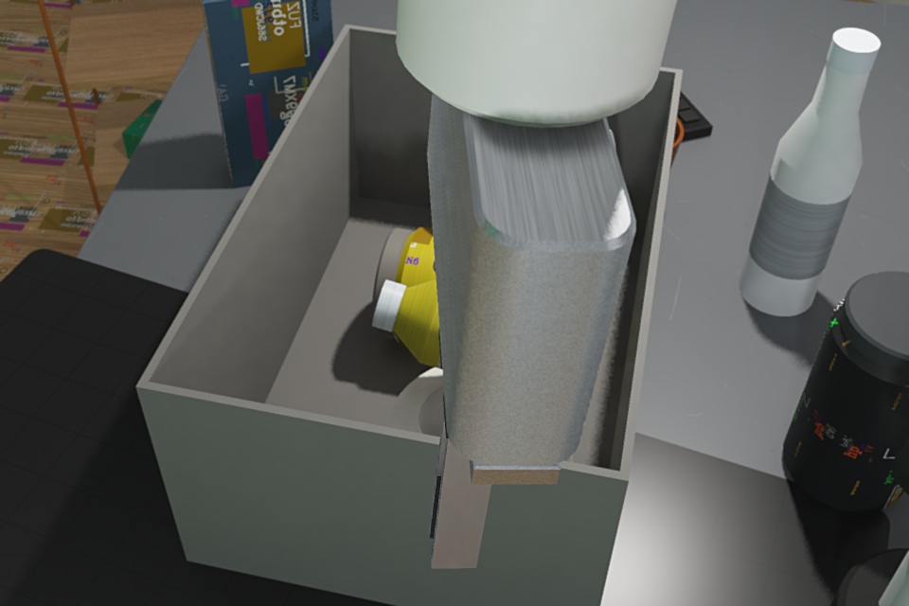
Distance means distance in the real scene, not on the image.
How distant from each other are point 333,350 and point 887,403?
39.1cm

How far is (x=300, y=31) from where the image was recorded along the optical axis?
2.825ft

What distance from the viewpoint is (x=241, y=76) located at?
0.87 metres

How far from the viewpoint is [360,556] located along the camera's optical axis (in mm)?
629

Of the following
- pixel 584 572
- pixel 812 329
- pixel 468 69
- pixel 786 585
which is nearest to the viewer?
pixel 468 69

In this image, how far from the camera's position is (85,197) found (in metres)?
2.39

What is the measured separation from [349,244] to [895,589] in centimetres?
49.3

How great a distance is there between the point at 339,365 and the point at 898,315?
0.39 m

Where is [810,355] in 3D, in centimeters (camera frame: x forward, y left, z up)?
(81.8, -27.3, -4.0)

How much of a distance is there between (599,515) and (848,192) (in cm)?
35.9

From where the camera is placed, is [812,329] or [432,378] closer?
[432,378]

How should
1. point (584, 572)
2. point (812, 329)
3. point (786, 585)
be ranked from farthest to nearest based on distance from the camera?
1. point (812, 329)
2. point (786, 585)
3. point (584, 572)

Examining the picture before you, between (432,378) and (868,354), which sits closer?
(868,354)

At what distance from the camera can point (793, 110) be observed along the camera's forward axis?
3.451 feet

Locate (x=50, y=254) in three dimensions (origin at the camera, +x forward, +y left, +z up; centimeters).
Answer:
(88.3, 33.5, 4.0)

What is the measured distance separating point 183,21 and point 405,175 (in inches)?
50.97

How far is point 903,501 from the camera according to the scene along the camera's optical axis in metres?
0.72

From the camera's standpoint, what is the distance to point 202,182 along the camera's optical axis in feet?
3.13

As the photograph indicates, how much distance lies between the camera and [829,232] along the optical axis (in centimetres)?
79.0

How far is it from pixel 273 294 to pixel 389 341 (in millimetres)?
110

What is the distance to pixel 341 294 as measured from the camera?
0.85 metres

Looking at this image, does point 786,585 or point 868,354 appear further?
point 786,585

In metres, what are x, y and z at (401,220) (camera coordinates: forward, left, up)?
(0.917, 0.046, 0.071)
